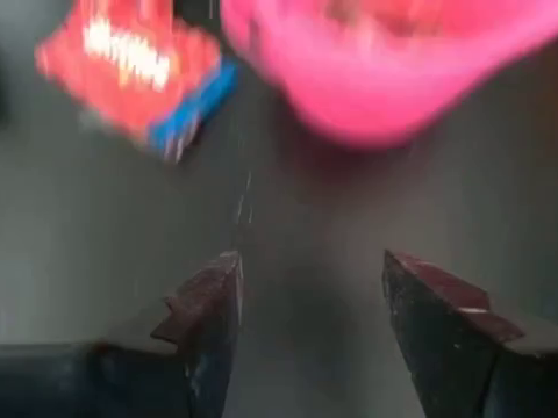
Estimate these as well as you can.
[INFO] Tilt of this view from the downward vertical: 12°
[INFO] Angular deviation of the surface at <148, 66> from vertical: 80°
